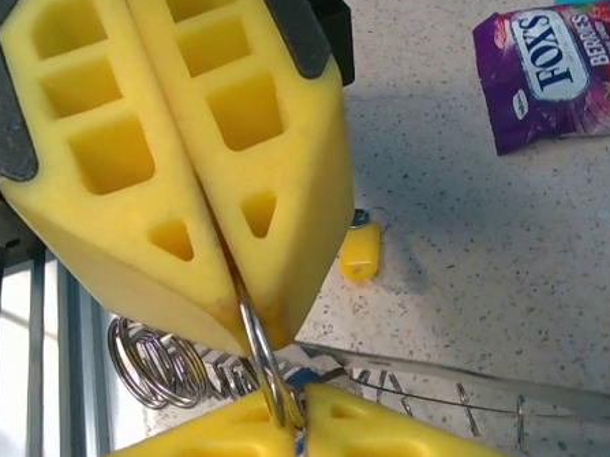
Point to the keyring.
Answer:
[262, 362]

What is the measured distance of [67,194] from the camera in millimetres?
70

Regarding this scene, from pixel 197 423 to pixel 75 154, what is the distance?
1.64 inches

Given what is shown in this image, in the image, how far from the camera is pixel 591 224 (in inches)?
12.18

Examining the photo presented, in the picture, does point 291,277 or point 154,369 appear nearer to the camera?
point 291,277

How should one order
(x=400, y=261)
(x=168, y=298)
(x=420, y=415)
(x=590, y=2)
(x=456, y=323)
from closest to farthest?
(x=168, y=298), (x=420, y=415), (x=456, y=323), (x=400, y=261), (x=590, y=2)

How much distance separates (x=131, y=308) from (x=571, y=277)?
0.893 feet

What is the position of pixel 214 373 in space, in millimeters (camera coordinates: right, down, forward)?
(-47, 75, 279)

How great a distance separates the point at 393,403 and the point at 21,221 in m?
0.279

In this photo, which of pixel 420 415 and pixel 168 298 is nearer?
pixel 168 298

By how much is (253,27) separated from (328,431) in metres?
0.059

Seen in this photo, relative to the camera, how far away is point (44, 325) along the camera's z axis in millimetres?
328

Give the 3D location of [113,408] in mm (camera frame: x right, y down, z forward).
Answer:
(-105, 99, 291)

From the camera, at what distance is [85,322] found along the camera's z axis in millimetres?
329

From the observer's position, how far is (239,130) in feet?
0.259

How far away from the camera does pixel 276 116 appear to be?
0.080m

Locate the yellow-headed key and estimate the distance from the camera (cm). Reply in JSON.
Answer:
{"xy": [360, 250], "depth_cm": 31.1}

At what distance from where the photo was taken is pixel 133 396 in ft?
0.948

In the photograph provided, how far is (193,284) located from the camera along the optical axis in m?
0.067
